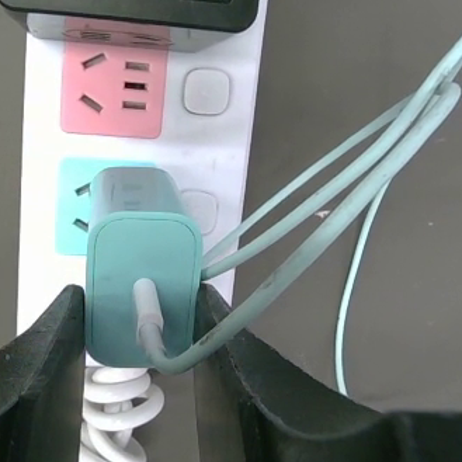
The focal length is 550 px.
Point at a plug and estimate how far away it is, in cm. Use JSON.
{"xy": [143, 253], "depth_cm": 13.1}
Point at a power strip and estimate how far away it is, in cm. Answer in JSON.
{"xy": [41, 124], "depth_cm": 18.1}
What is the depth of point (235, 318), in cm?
11.3
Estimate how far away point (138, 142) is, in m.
0.186
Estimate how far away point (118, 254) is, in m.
0.130
